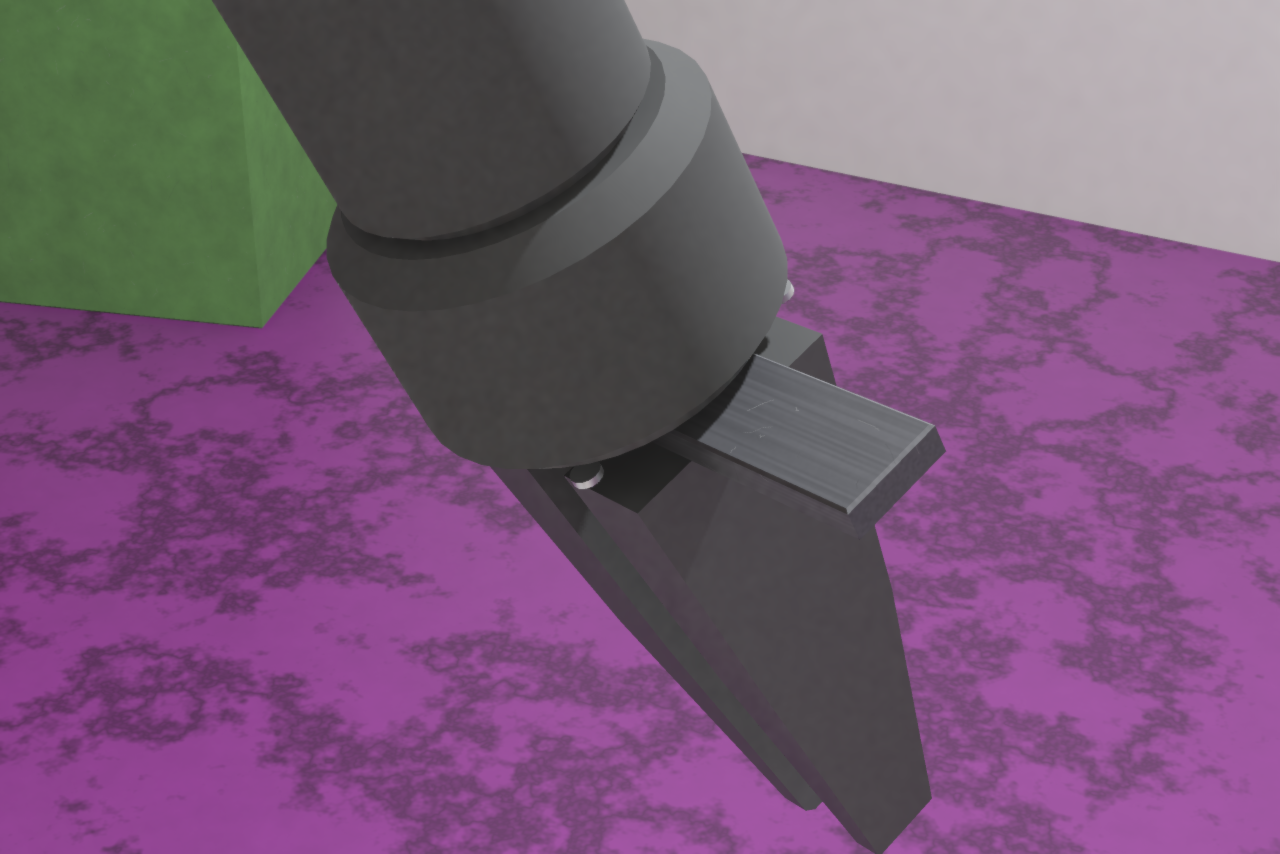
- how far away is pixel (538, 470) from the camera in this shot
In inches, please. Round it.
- ~13 inches
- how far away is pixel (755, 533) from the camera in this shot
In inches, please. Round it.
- ~13 inches
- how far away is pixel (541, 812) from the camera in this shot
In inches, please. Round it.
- ~83 inches
